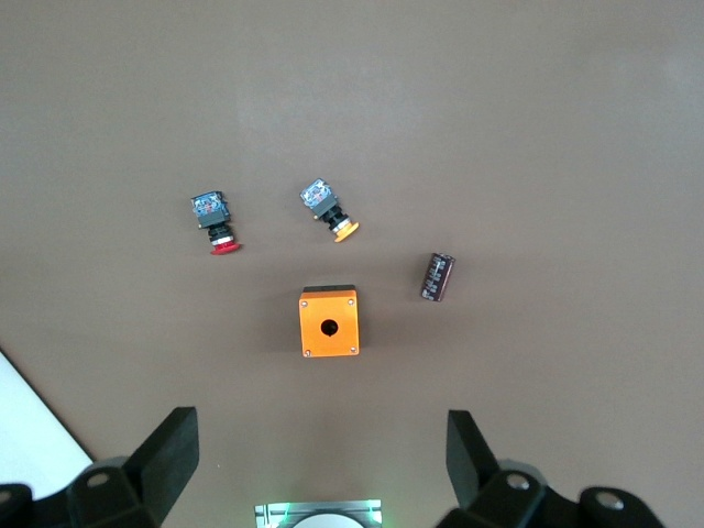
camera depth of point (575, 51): 529 mm.
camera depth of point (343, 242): 575 mm.
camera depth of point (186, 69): 524 mm.
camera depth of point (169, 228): 565 mm.
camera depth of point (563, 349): 614 mm.
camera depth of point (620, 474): 662 mm.
